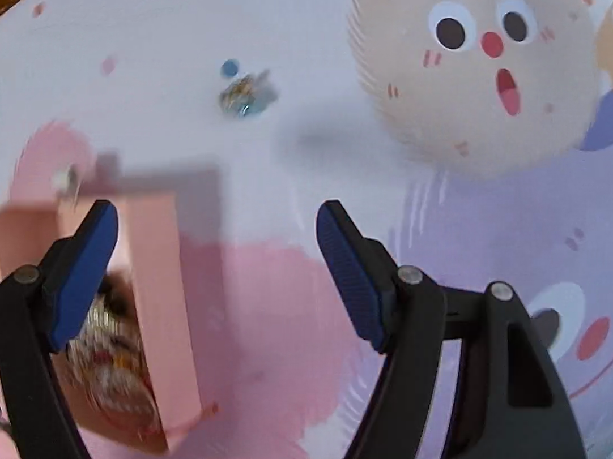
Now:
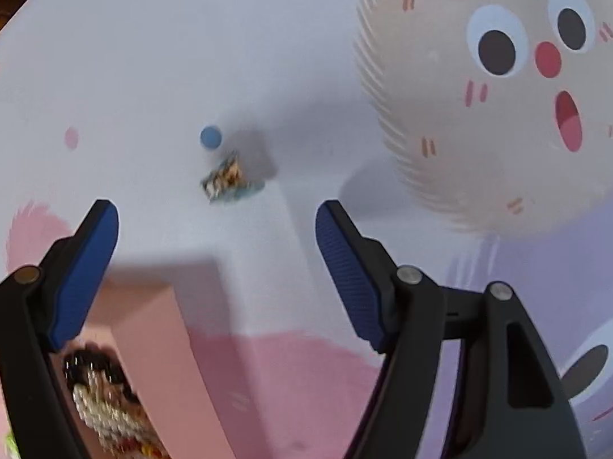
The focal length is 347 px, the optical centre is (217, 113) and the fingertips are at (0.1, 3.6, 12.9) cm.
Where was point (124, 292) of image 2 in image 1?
[131, 198]
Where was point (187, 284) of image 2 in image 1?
[188, 192]
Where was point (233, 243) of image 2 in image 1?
[234, 154]
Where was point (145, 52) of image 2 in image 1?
[186, 3]
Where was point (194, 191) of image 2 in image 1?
[209, 105]
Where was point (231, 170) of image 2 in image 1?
[243, 87]
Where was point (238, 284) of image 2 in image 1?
[232, 194]
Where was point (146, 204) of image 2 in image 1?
[165, 120]
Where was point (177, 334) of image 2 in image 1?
[170, 242]
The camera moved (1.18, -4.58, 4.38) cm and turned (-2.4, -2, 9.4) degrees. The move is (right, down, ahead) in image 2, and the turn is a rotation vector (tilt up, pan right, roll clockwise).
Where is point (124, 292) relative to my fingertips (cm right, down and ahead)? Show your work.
Match in image 1: (131, 198)
Lens distortion: too large to triangulate
Estimated depth ≈ 16.1 cm
Right of the camera ≈ -4.9 cm
Down from the camera ≈ 9.4 cm
Offset = (right, down, depth) - fingertips = (-4.9, 9.4, 16.1) - (0.1, 3.6, 12.9) = (-5.0, 5.8, 3.2) cm
Would closing now pinch that exact spot? no
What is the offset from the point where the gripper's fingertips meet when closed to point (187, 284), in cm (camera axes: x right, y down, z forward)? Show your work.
Match in image 1: (188, 192)
Lens distortion: too large to triangulate
Estimated depth ≈ 15.6 cm
Right of the camera ≈ -1.5 cm
Down from the camera ≈ 8.5 cm
Offset = (right, down, depth) - fingertips = (-1.5, 8.5, 15.6) - (0.1, 3.6, 12.9) = (-1.6, 4.9, 2.7) cm
Would closing now pinch that exact spot? no
